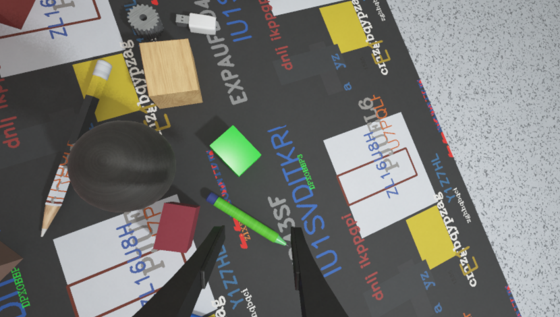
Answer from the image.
Work out how far pixel (115, 79) is from the block seen at (177, 227). (Unit: cm) Just the number.
Answer:
14.5
Report the depth value at the pencil seen at (78, 130). (Unit: cm) Just the number.
Answer:
19.6
Tell me the distance from the viewpoint to the plug seen at (198, 23). (Unit: cm) Just the number.
Answer:
22.7
does the pen seen at (245, 218) sit closer to the lens than the ball seen at (121, 166) does
Answer:
no
